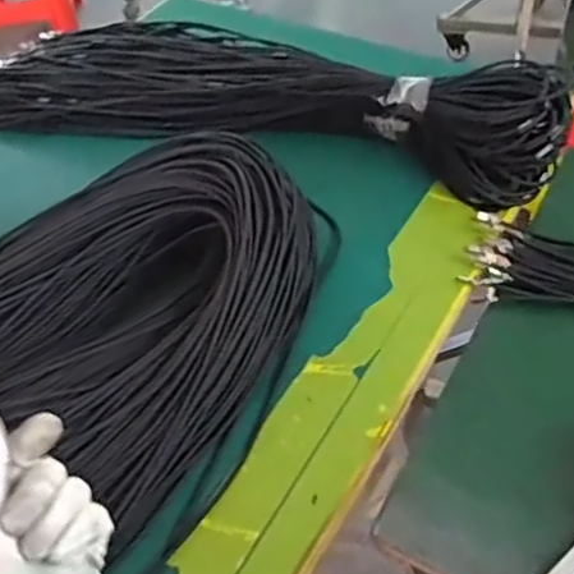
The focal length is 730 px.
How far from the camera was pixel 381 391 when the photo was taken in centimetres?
58.5

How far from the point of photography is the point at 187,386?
0.549 metres

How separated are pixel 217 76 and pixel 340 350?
1.223 ft

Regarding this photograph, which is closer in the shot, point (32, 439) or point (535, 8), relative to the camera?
point (32, 439)

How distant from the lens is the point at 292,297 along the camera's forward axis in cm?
61.2

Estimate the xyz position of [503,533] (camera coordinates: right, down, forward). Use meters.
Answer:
(0.152, 0.174, 0.526)

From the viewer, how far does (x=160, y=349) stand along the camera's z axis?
0.554m

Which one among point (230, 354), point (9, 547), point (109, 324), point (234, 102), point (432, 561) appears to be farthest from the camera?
point (234, 102)

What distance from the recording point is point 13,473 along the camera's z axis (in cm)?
41.6

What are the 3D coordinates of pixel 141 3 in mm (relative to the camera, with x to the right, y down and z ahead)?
(-495, -964, 2422)

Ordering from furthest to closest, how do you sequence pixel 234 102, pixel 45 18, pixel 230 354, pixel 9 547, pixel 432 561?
pixel 45 18 → pixel 234 102 → pixel 230 354 → pixel 432 561 → pixel 9 547

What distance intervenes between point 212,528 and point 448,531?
6.58 inches

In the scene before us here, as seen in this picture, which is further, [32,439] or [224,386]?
[224,386]

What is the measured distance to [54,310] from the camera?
612 millimetres

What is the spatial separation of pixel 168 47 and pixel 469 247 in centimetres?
44.2

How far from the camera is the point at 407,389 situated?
0.585m

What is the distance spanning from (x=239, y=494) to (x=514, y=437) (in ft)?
0.709

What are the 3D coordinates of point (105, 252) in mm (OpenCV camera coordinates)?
(-158, -30, 631)

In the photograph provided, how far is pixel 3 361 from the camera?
584 mm

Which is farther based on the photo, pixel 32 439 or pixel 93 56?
pixel 93 56

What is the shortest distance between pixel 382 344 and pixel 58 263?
28.3 cm

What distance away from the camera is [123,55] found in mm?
863

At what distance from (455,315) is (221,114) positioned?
0.357 meters
